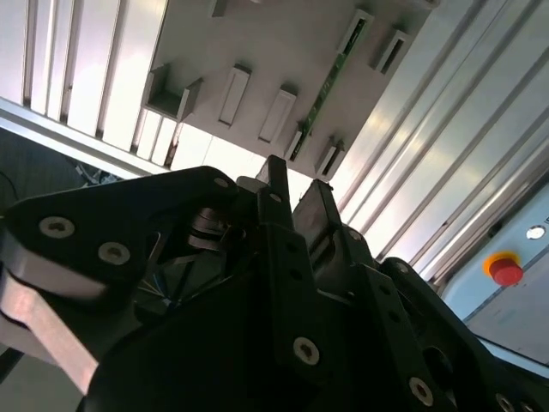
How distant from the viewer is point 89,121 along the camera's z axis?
1.194 feet

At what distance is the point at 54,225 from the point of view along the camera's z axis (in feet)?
0.233

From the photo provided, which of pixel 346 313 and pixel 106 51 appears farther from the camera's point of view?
pixel 106 51

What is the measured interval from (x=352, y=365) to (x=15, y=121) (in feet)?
1.444

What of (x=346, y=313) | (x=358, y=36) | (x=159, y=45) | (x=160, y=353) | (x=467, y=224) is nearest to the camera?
(x=160, y=353)

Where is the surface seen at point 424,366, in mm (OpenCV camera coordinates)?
(33, 36, 74)

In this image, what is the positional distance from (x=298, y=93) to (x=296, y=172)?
0.087 meters

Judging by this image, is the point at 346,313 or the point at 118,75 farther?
the point at 118,75

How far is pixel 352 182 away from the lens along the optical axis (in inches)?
14.75

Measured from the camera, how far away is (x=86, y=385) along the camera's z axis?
6.4 centimetres

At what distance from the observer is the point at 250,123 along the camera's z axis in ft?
1.116

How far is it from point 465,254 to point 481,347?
358mm

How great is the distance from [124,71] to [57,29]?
0.226ft

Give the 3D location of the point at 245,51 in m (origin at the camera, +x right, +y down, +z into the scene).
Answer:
(-0.025, -0.138, 0.308)

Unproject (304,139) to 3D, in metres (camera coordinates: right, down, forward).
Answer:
(0.029, -0.061, 0.323)

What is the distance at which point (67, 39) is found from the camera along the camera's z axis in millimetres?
322

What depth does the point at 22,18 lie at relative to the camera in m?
0.316

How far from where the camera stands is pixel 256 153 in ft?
1.170

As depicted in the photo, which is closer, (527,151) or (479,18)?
(479,18)

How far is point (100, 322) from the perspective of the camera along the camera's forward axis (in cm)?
6.9

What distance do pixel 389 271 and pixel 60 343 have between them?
0.098 m

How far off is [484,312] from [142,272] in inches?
18.25

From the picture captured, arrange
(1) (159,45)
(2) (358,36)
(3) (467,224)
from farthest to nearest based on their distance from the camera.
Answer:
(3) (467,224)
(1) (159,45)
(2) (358,36)
